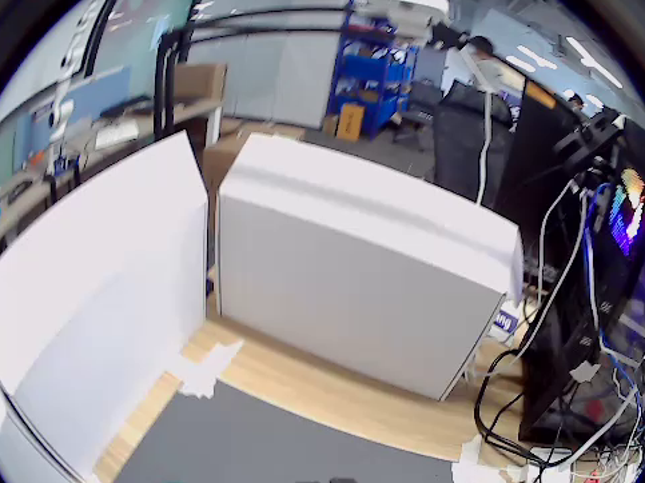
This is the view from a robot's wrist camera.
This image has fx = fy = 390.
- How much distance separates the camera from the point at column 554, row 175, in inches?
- About 15.3in.
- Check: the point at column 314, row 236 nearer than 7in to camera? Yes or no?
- No.
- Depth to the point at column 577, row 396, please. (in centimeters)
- About 32.2cm.
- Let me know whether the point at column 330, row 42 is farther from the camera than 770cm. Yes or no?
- No.
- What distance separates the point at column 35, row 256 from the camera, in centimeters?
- About 19.5cm.
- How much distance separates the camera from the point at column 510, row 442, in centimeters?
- About 37.1cm.
